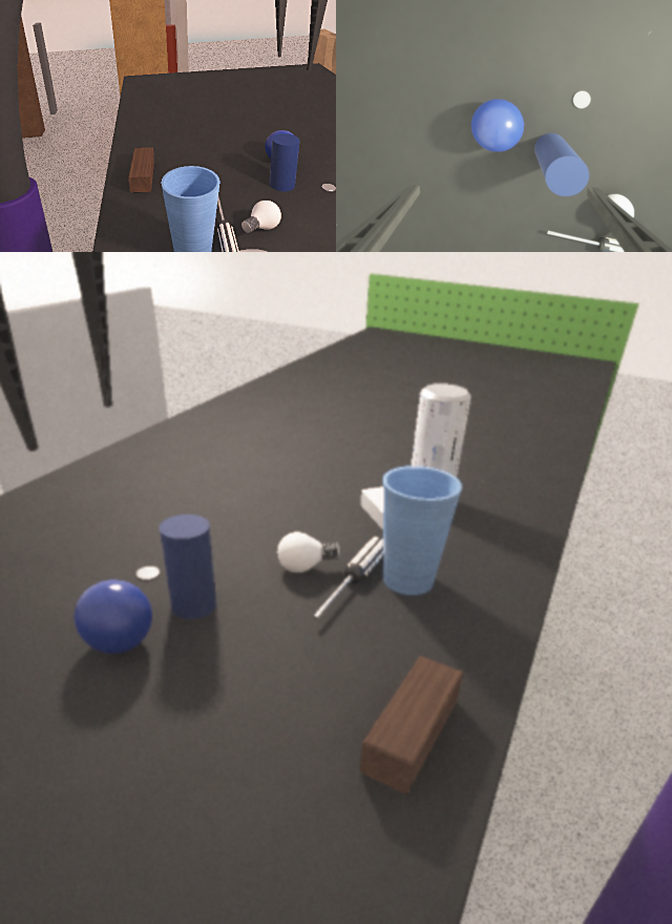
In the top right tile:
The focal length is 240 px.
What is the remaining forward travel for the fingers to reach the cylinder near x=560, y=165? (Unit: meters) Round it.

Estimated 0.10 meters.

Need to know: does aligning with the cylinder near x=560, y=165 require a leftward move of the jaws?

nope

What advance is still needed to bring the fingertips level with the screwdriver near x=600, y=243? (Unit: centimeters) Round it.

17 centimeters or so.

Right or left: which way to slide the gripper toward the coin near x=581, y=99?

Right, no doubt.

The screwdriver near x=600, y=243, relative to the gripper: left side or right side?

Going by the photo, right.

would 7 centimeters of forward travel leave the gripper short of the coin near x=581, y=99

yep

